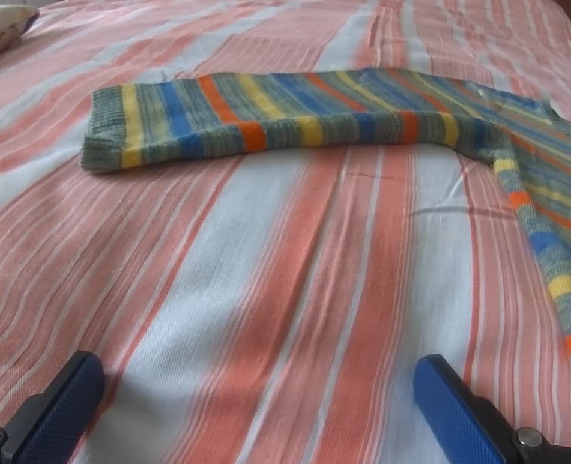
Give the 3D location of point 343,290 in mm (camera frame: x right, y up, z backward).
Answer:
(19, -19, -116)

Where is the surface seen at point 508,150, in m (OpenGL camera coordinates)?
(0.134, 0.050, -0.190)

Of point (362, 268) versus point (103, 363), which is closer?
point (103, 363)

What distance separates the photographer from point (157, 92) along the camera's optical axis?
0.679ft

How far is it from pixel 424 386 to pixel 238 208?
0.091m

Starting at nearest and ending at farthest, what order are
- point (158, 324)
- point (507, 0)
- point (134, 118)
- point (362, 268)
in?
1. point (158, 324)
2. point (362, 268)
3. point (134, 118)
4. point (507, 0)

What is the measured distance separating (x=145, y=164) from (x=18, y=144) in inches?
3.44

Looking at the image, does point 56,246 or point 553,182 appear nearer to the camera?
point 56,246

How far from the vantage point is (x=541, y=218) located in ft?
0.487

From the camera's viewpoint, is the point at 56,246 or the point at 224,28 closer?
the point at 56,246

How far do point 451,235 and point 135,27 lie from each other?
1.271 feet

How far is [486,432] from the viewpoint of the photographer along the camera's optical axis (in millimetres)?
66

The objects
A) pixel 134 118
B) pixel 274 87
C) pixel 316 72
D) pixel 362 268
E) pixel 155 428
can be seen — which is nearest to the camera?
pixel 155 428

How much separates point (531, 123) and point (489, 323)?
0.820ft

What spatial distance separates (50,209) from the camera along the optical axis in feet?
0.424

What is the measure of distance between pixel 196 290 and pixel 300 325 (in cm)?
3.4

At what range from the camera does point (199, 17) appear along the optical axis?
38.0cm

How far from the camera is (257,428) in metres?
0.084

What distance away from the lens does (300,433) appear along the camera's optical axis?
0.275 feet

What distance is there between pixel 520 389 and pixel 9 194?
212 millimetres

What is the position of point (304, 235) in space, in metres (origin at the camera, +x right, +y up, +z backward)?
(0.007, -0.001, -0.133)

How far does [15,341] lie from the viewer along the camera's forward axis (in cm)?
8.8

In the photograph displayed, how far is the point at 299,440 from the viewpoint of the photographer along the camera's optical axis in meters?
0.082
